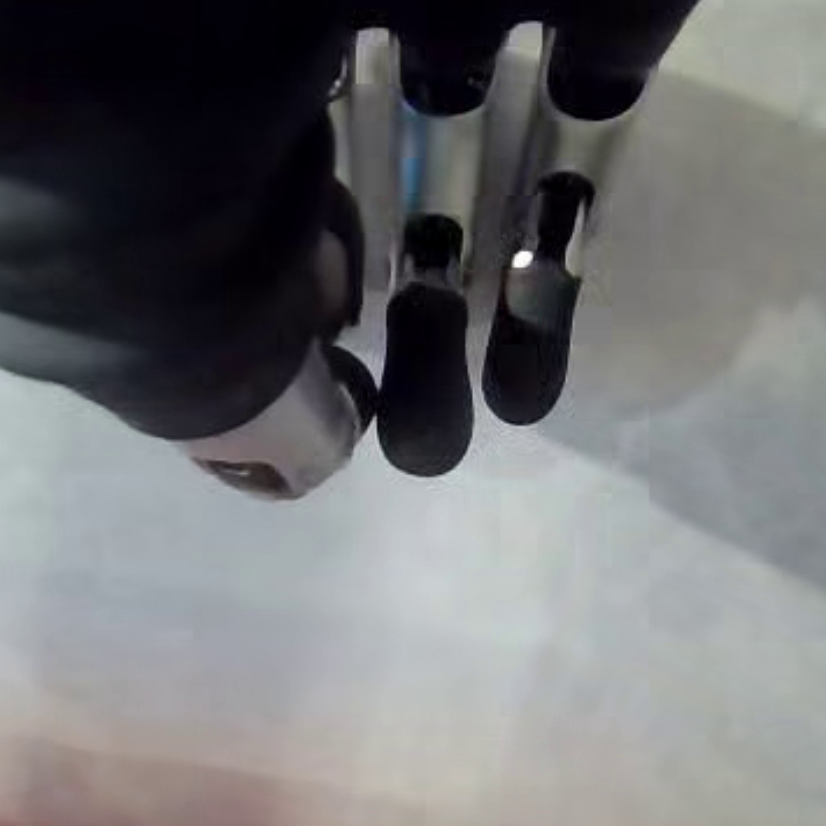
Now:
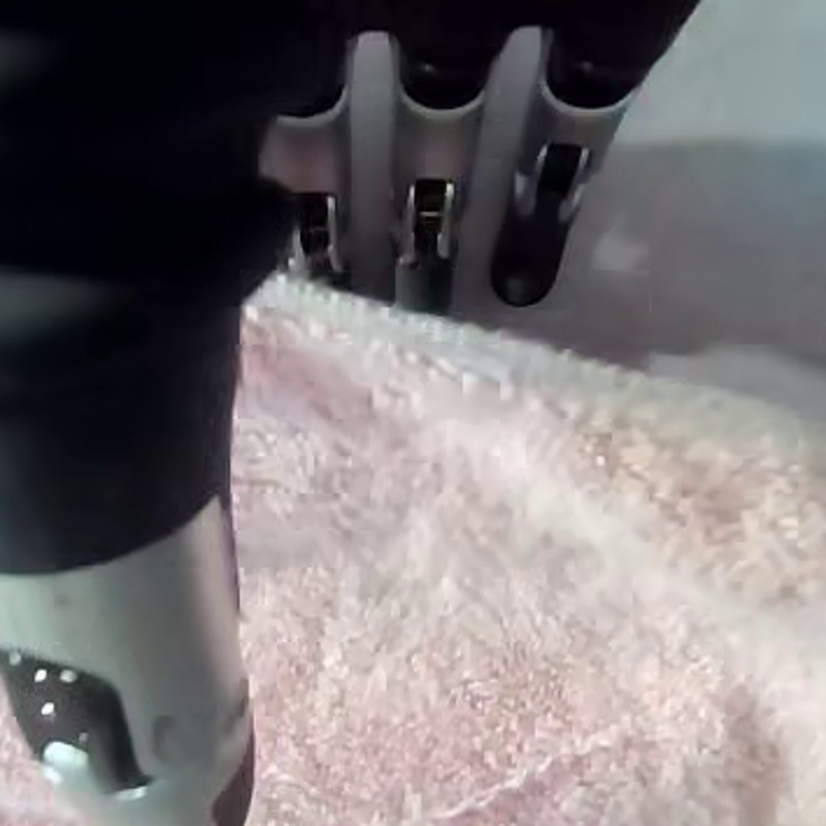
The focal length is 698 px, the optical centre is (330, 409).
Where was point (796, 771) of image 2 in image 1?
out of view
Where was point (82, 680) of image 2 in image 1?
moved
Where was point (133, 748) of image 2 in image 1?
on the gripper
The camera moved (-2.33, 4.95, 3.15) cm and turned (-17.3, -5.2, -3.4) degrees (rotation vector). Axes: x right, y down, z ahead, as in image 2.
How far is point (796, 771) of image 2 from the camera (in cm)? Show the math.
In image 1: out of view, so can't triangulate
Estimated depth: about 11.9 cm
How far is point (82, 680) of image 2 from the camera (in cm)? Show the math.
In image 1: it moved, so can't triangulate
Estimated depth: about 6.5 cm
